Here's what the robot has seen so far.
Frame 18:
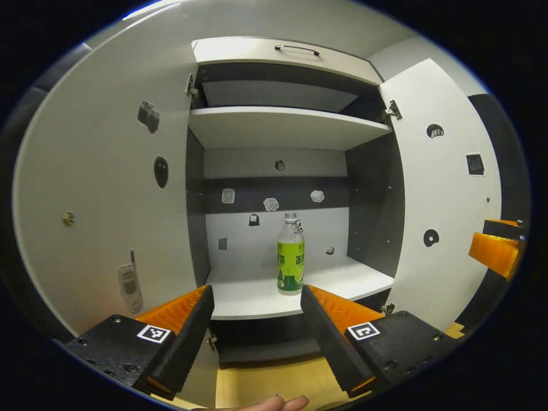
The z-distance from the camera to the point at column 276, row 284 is 17.1 inches.
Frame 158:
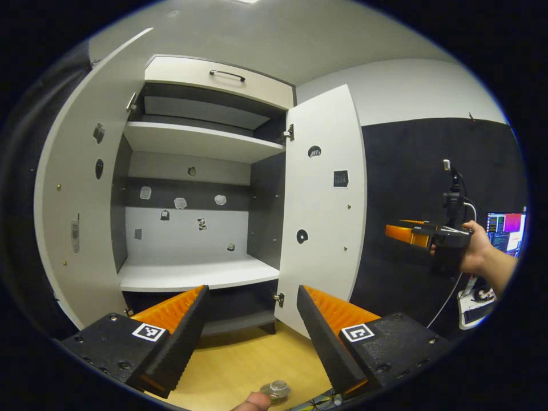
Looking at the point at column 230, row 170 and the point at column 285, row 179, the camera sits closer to the point at column 285, row 179.
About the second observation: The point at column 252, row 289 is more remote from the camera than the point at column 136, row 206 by 6.3 inches.
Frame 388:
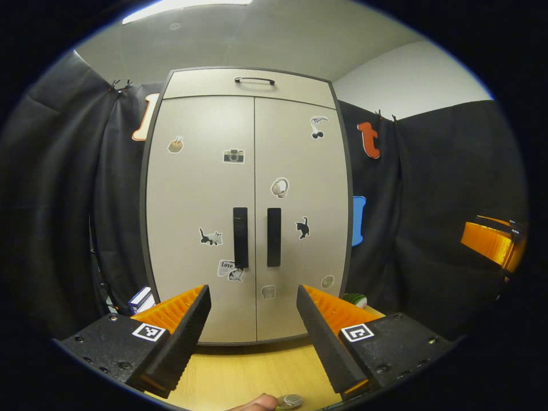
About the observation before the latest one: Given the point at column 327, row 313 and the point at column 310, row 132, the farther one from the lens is the point at column 310, row 132.
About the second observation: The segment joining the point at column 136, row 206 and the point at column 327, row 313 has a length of 26.0 inches.
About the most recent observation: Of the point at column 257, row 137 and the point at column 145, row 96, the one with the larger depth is the point at column 145, row 96.
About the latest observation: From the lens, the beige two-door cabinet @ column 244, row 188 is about 15.3 inches away.
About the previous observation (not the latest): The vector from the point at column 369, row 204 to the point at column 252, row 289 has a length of 30.5 inches.
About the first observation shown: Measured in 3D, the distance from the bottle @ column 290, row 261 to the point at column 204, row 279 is 9.2 inches.
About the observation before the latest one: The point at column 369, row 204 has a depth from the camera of 36.2 inches.
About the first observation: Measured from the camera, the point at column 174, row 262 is 7.6 inches away.
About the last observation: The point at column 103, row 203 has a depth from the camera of 20.5 inches.
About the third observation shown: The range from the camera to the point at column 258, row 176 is 15.6 inches.
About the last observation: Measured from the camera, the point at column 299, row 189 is 16.5 inches away.
